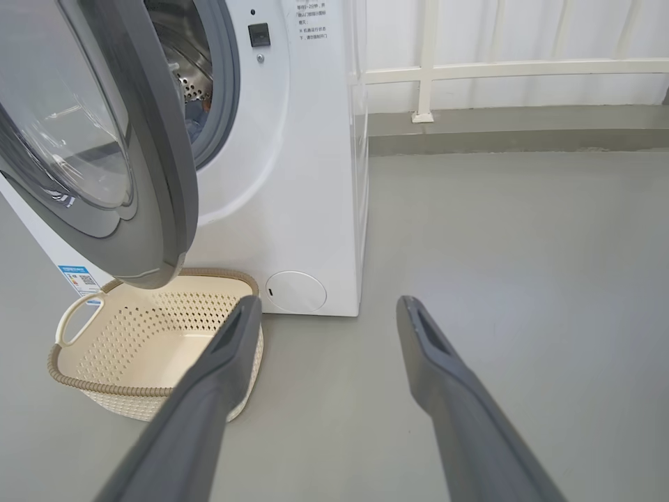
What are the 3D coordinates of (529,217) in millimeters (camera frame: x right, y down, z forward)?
(459, -79, 811)

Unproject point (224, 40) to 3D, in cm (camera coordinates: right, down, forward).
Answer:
(-12.0, -22.9, 36.0)

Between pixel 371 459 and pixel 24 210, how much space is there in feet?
2.145

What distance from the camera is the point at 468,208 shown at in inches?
34.09

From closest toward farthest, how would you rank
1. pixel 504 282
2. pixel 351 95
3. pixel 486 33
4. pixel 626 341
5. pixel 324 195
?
pixel 351 95 < pixel 324 195 < pixel 626 341 < pixel 504 282 < pixel 486 33

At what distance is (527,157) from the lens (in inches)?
41.60

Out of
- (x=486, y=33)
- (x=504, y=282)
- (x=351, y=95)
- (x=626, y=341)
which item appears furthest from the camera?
(x=486, y=33)

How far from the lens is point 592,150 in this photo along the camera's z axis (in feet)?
3.451

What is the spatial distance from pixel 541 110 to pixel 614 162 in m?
0.304

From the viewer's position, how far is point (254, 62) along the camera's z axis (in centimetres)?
37.4

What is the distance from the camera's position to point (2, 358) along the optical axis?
59.9 cm

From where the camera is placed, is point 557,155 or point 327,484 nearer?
point 327,484

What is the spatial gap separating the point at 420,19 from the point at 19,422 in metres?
1.345

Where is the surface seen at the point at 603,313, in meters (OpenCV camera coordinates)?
(0.445, 0.103, 0.570)

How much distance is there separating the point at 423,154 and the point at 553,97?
511 mm

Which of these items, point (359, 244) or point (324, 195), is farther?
point (359, 244)

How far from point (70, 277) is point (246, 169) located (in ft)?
1.460

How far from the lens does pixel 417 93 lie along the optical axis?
1.152 metres

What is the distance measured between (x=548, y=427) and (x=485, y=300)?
0.227 metres

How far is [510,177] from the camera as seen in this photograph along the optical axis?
97.0 cm

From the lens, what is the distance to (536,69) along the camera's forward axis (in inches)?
40.65

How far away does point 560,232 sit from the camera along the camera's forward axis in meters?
0.753

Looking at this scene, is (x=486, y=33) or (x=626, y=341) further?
(x=486, y=33)
